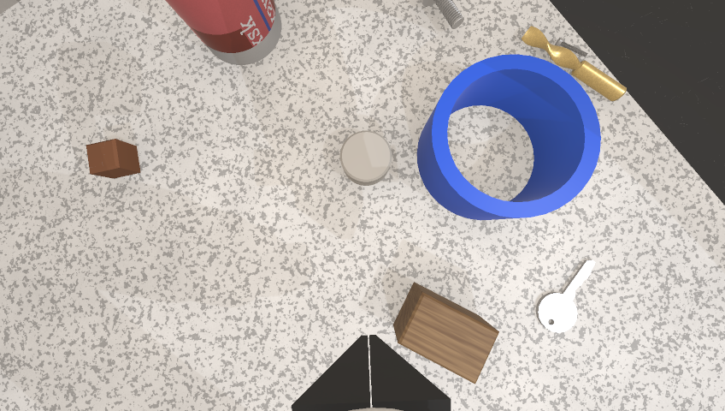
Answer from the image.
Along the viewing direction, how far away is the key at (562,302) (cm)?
Estimated at 19.3 centimetres.

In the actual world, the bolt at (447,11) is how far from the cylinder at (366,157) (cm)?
12.1 centimetres

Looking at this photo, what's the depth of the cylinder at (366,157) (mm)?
About 185 millimetres from the camera.

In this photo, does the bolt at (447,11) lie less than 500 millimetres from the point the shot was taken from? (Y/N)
Y

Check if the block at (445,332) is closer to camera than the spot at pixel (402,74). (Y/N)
Y

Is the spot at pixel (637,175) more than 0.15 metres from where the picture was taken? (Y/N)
Y

